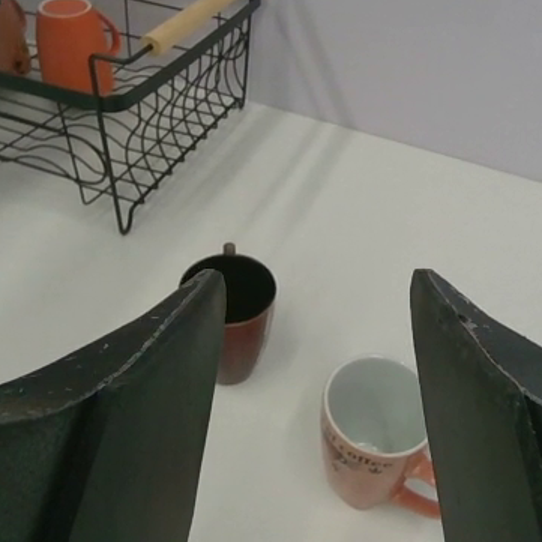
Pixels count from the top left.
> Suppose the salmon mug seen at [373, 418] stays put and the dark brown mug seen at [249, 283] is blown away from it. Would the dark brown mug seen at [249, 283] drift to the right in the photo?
no
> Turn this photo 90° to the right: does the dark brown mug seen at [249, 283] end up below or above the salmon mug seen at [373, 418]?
above
